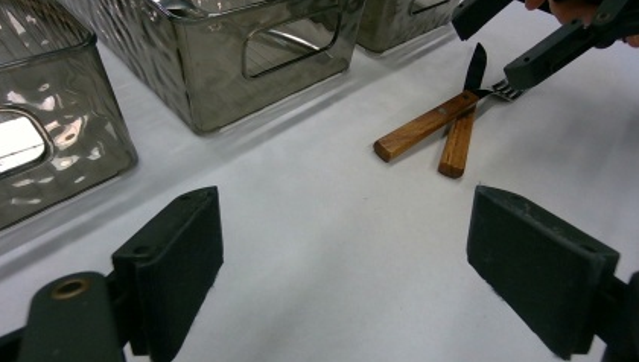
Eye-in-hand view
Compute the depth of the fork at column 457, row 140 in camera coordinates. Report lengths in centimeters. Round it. roughly 23 centimeters
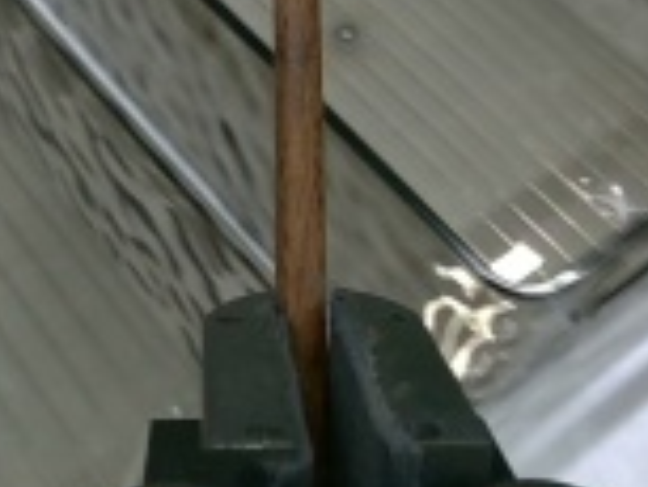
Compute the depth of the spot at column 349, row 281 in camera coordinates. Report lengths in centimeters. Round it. roughly 23 centimeters
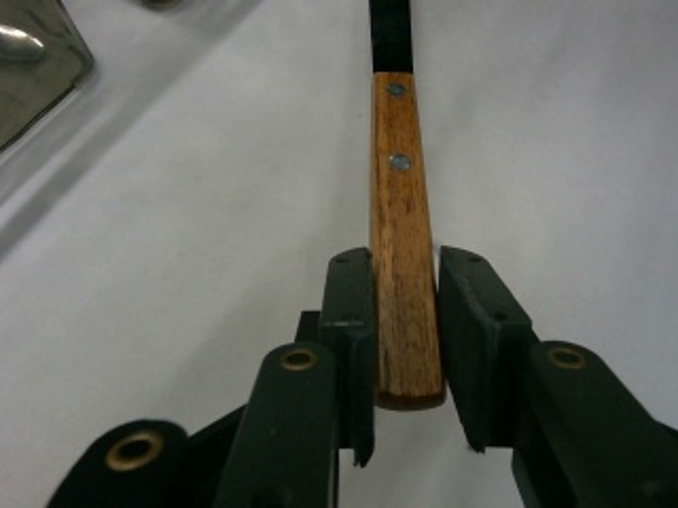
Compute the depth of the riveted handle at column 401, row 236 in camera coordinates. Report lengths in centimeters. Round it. roughly 9 centimeters
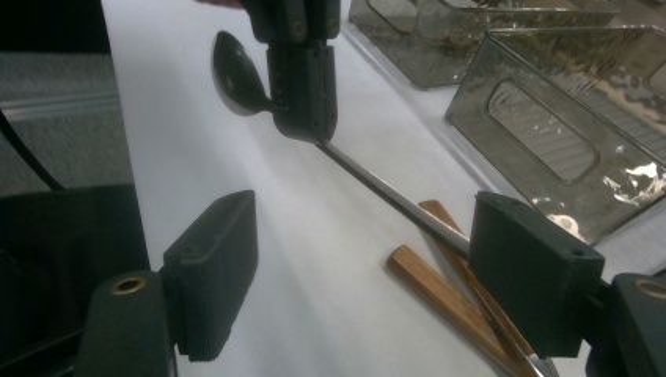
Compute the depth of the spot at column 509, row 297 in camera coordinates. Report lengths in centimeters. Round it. roughly 8 centimeters
